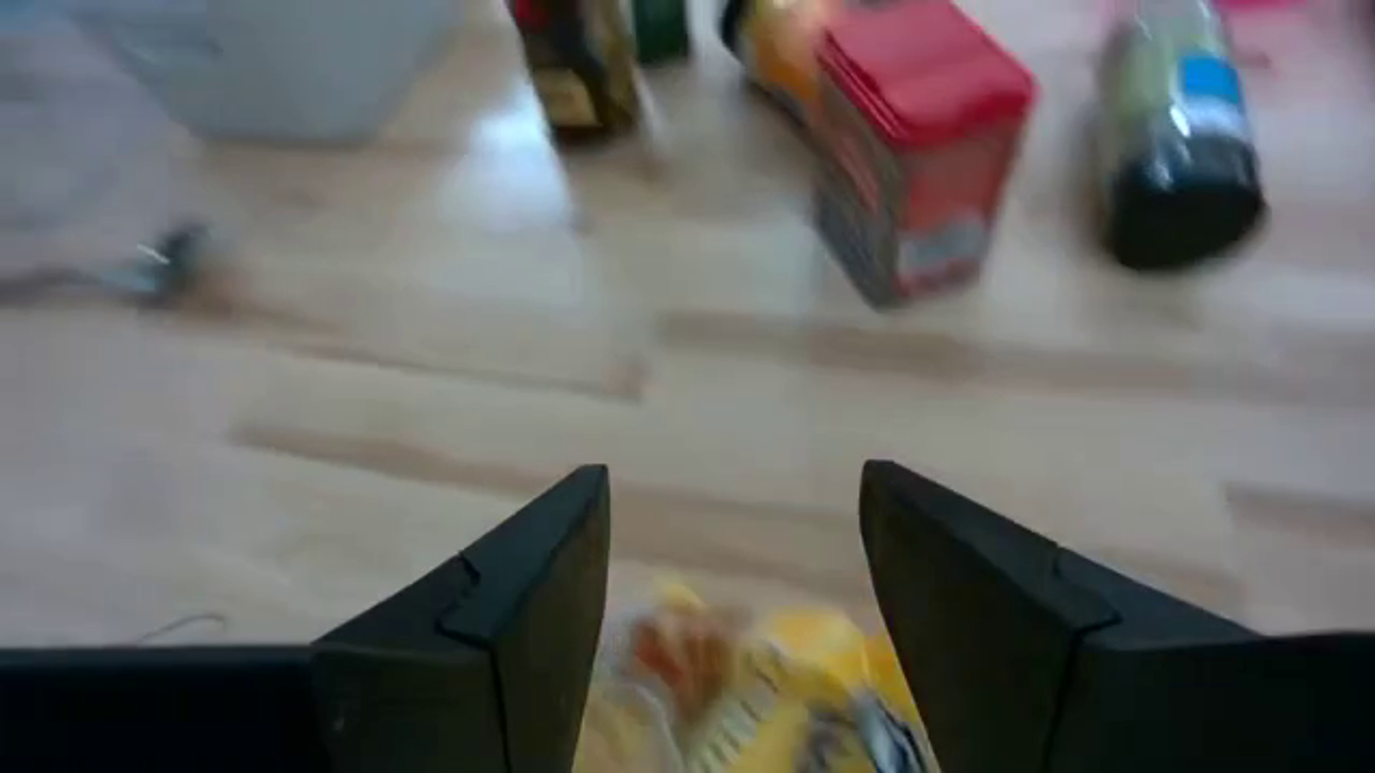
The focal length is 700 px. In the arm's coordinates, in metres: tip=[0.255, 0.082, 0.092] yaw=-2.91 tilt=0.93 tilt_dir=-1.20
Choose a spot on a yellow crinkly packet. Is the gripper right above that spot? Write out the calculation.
Yellow crinkly packet: pixel (742, 666)
Where the gripper would land: (790, 642)
Gap right in the image ~ -0.009 m
Gap up in the image ~ -0.015 m
Image right, in the arm's axes = (cos(yaw), sin(yaw)) = (cos(-2.91), sin(-2.91)) = (-0.973, -0.230)
Image up, in the arm's axes = (-sin(yaw), cos(yaw)) = (0.230, -0.973)
Move = gap right * image right + gap up * image up = -0.009 * (-0.973, -0.230) + (-0.015) * (0.230, -0.973) = (0.005, 0.017) m
New position = tip + move = (0.255, 0.082) + (0.005, 0.017) = (0.260, 0.099) m
Length of the move = sqrt(0.005**2 + 0.017**2) = 0.018 m
Lined up (within 0.02 m)? 0.018 < 0.02, so yes
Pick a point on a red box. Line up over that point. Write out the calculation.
Red box: pixel (924, 129)
Where the gripper would land: (790, 642)
Gap right in the image ~ 0.051 m
Gap up in the image ~ 0.120 m
Image right, in the arm's axes = (cos(yaw), sin(yaw)) = (cos(-2.91), sin(-2.91)) = (-0.973, -0.230)
Image up, in the arm's axes = (-sin(yaw), cos(yaw)) = (0.230, -0.973)
Move = gap right * image right + gap up * image up = 0.051 * (-0.973, -0.230) + 0.120 * (0.230, -0.973) = (-0.022, -0.128) m
New position = tip + move = (0.255, 0.082) + (-0.022, -0.128) = (0.233, -0.046) m
Length of the move = sqrt((-0.022)**2 + (-0.128)**2) = 0.130 m
Already lined up (within 0.02 m)? 0.130 >= 0.02, so no
